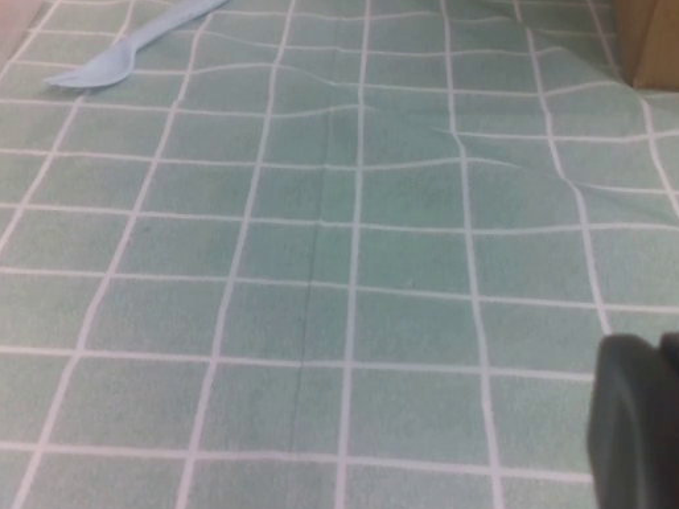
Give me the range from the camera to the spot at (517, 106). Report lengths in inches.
The depth is 15.8 in.

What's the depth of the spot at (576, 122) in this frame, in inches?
15.3 in from the camera.

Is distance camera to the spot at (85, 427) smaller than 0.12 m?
no

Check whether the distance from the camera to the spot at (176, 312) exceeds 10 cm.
yes

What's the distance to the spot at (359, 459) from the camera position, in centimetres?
24.8 cm or so.

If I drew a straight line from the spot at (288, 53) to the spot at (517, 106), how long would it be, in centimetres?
That's roughly 13.1 cm.

